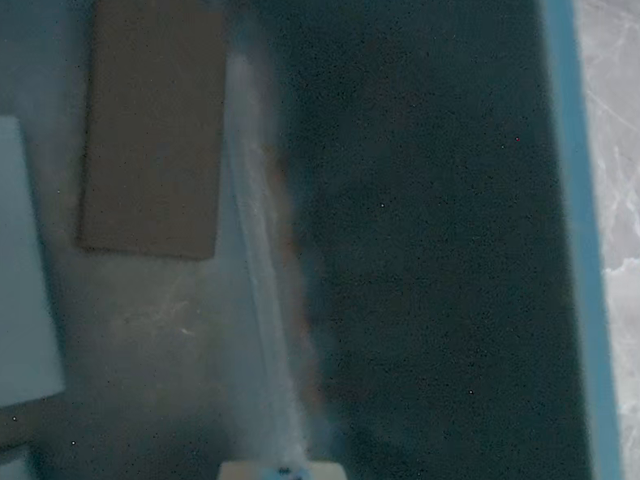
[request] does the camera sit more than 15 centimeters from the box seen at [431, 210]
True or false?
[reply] False
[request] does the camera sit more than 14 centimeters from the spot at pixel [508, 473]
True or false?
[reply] False
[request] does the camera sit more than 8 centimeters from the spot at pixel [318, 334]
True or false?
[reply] True
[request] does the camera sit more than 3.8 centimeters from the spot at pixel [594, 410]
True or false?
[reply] True
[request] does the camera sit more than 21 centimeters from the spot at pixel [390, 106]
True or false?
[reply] False
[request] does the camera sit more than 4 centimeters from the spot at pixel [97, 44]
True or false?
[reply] True
